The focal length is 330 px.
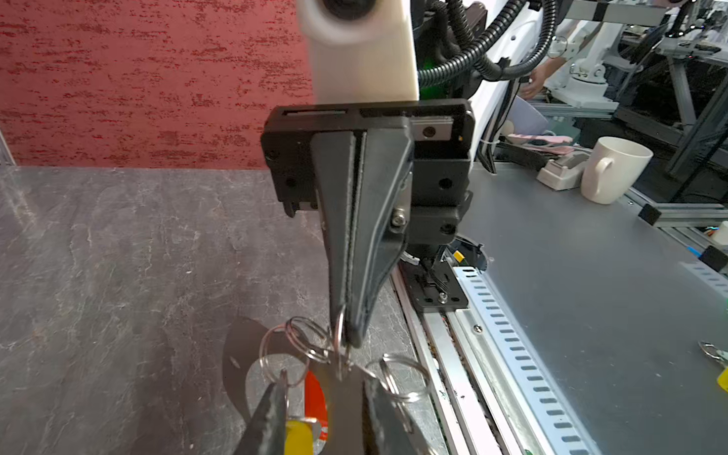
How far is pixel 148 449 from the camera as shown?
0.27m

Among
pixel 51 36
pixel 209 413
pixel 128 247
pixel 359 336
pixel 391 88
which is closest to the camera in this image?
pixel 359 336

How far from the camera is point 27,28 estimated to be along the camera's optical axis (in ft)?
1.59

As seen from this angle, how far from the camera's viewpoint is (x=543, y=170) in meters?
0.73

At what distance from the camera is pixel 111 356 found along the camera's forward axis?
32.1 centimetres

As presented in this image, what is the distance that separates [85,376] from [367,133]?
0.36 metres

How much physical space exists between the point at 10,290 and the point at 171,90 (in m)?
0.40

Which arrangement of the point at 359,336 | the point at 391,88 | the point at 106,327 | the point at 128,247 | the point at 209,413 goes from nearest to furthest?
the point at 359,336
the point at 391,88
the point at 209,413
the point at 106,327
the point at 128,247

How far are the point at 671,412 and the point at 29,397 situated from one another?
62.0 cm

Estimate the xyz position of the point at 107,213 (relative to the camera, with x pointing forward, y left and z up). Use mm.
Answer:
(481, 406, 20)

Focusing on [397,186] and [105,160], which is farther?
[105,160]

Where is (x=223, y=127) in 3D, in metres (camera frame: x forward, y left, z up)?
(0.649, 0.293, 0.194)

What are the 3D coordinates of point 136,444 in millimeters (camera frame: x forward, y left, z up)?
(271, 194, -171)

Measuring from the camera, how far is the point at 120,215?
19.01 inches

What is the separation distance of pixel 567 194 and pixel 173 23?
80.7 cm

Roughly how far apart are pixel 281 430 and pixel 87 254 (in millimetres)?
484

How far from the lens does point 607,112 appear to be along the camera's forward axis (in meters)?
1.19

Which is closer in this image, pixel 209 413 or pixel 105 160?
pixel 209 413

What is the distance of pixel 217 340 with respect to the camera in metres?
0.36

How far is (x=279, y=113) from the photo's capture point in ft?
0.54

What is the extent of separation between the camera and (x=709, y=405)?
0.40 meters

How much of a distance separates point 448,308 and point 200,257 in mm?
335

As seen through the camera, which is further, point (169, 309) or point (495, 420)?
point (169, 309)
